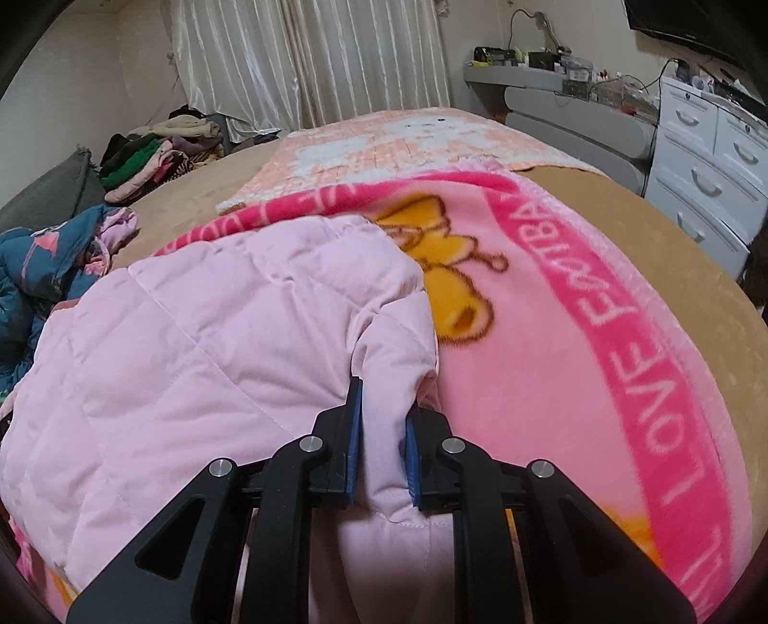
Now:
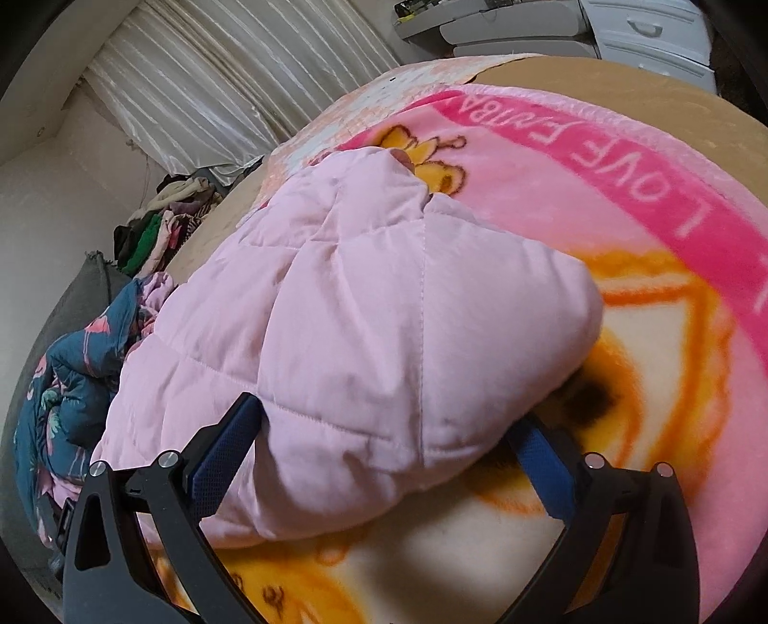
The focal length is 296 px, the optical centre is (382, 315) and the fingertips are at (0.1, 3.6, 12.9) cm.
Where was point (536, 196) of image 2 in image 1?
[560, 403]
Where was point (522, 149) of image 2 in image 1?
[565, 317]
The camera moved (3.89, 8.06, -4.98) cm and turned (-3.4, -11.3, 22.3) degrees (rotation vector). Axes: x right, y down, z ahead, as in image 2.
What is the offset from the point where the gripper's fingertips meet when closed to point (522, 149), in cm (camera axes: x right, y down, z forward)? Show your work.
Match in image 1: (565, 317)
Lens distortion: large, but it mostly cancels out here
Corrected for the turn = (565, 317) rotated by (3.4, 11.3, -22.3) degrees = (639, 205)
Disparity in x = 639 - 522 = 117 px
Pixels from centre = 639 - 382 = 257 px
Depth = (focal length * move right - pixels from centre * move ahead) / disparity = (296 * 3.89 - 257 * (-4.98)) / 117 = (1151.44 - (-1279.86)) / 117 = 2431.3 / 117 = 20.8 cm
Right of the camera: about 12.3 cm
Down from the camera: about -14.6 cm
Offset = (right, down, depth) - fingertips = (12.3, -14.6, 20.8) - (0.1, 3.6, 12.9) = (12.2, -18.2, 7.9) cm
Would the fingertips close on that exact spot? no
